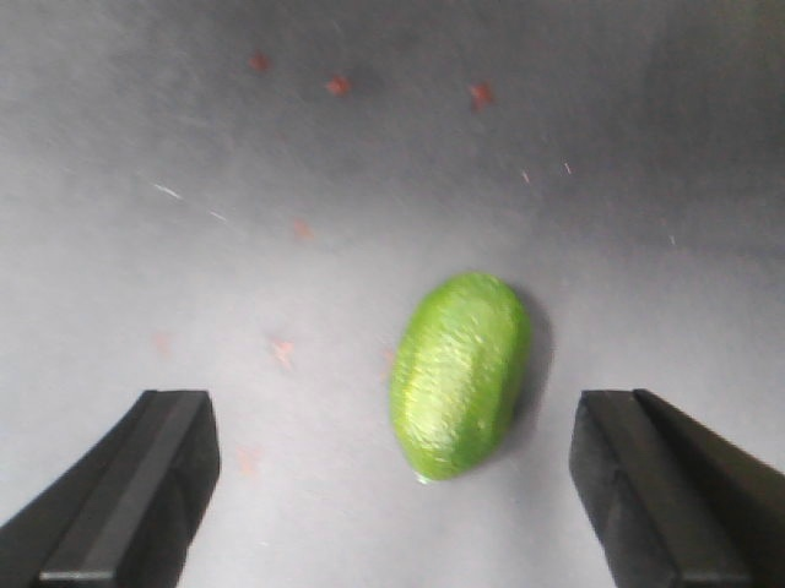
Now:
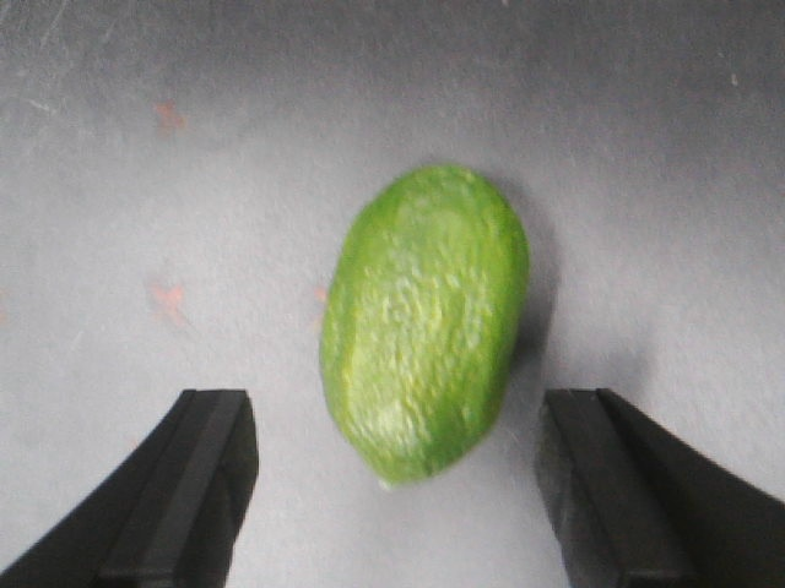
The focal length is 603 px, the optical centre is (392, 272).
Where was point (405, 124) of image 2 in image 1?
[456, 248]
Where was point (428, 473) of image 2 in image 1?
[454, 468]
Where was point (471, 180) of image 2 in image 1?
[496, 283]
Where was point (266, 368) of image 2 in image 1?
[344, 403]
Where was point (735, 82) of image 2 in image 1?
[673, 241]
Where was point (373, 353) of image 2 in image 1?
[425, 380]
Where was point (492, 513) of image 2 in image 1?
[495, 526]
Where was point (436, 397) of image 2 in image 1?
[463, 410]
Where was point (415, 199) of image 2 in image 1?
[459, 289]
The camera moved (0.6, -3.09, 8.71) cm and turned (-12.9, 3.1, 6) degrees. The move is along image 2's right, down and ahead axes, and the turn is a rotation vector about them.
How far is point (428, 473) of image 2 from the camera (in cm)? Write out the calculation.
In image 1: (454, 468)
Lens distortion: small
Without the rotation = (454, 468) rotated by (12.9, -3.1, -6) degrees = (431, 320)
Parallax in y = 320 - 473 = -153 px
Pixels from centre = 320 - 272 = 48 px
Depth = (focal length × move down - pixels from centre × move ahead) / parallax = (603 × (-3.09) - 48 × 8.71) / (-153) = (-1863.27 - 418.08) / (-153) = -2281.35 / (-153) = 14.9 cm
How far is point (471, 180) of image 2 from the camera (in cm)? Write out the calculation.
In image 1: (496, 283)
Lens distortion: small
Without the rotation = (496, 283) rotated by (12.9, -3.1, -6) degrees = (458, 137)
Parallax in y = 137 - 180 = -43 px
Pixels from centre = 137 - 272 = -135 px
Depth = (focal length × move down - pixels from centre × move ahead) / parallax = (603 × (-3.09) - (-135) × 8.71) / (-43) = (-1863.27 - (-1175.85)) / (-43) = -687.42 / (-43) = 16.0 cm
